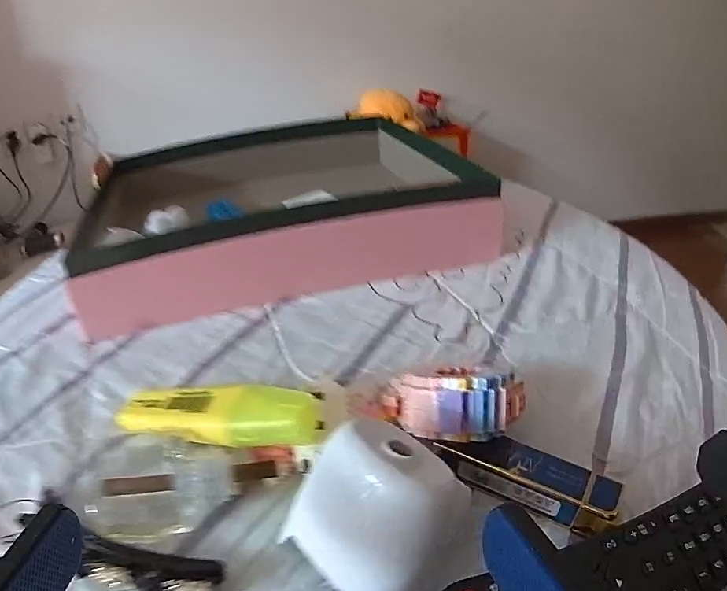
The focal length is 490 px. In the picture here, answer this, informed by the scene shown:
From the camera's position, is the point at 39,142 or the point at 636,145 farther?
the point at 636,145

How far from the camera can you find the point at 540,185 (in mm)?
1782

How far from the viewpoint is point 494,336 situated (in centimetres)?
25.7

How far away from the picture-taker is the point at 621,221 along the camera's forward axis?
2047mm

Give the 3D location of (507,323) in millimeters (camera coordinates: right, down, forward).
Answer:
(81, 14, 266)

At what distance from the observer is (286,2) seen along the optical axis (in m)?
1.178

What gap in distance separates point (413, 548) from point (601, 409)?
13.4 cm

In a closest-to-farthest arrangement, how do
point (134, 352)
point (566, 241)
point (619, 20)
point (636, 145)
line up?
point (134, 352), point (566, 241), point (619, 20), point (636, 145)

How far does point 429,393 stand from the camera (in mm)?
175

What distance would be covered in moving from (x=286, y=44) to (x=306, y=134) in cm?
95.0

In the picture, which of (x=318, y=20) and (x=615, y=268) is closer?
(x=615, y=268)

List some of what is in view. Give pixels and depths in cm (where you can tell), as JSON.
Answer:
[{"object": "yellow-green toy", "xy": [226, 411], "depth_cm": 17.1}, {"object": "clear glass bottle", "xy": [156, 491]}, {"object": "white rounded cover", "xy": [377, 518], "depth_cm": 11.9}, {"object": "slim blue carton", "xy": [533, 478], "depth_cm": 16.4}]

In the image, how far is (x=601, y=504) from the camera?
150mm

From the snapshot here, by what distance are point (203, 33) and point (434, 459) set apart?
1.339m

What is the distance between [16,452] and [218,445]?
0.116 metres

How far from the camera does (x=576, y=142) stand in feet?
5.729

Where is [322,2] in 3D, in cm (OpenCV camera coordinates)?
(-7.8, -84.7, 121.2)

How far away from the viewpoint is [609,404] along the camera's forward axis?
20.8 centimetres
